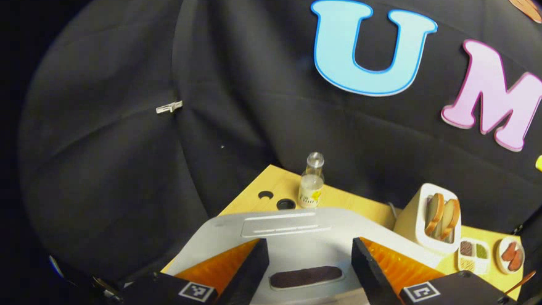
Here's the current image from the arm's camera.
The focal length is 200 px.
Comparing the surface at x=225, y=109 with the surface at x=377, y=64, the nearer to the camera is the surface at x=377, y=64.
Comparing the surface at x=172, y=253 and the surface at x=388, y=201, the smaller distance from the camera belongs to the surface at x=388, y=201.
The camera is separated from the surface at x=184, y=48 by 56.5 centimeters.
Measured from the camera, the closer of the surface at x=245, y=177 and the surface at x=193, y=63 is the surface at x=193, y=63.
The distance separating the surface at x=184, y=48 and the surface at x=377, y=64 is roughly 62.8 centimeters.
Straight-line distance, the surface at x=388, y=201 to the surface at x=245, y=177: 55.5 centimeters.
